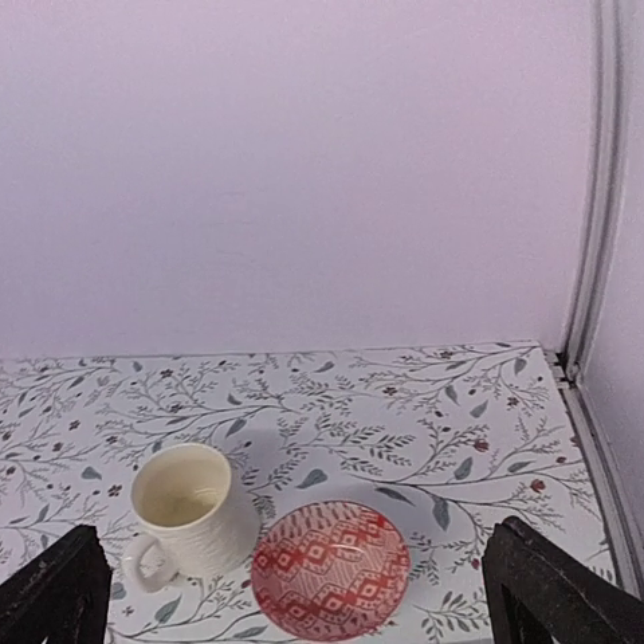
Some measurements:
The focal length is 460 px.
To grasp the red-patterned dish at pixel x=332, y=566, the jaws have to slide right.
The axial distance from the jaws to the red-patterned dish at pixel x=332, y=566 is 15.8 centimeters.
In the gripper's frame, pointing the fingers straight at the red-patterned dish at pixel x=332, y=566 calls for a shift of 3.3 centimeters right and 24.2 centimeters down.
